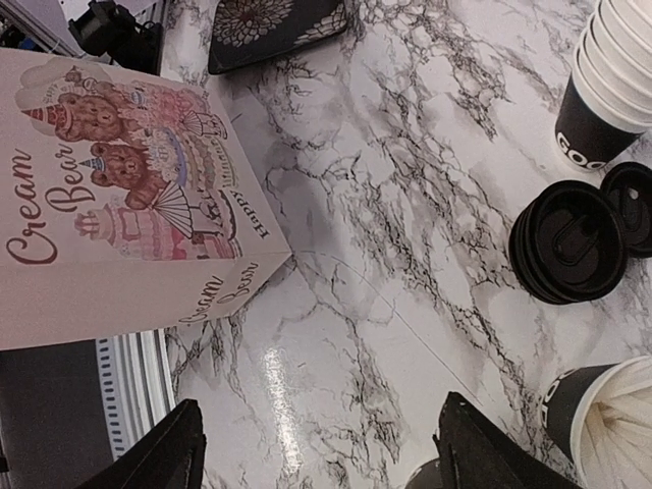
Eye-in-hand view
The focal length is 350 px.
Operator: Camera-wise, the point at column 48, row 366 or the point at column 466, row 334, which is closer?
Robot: point at column 466, row 334
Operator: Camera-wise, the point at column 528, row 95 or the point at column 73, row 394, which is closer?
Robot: point at column 528, row 95
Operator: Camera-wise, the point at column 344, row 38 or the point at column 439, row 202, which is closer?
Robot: point at column 439, row 202
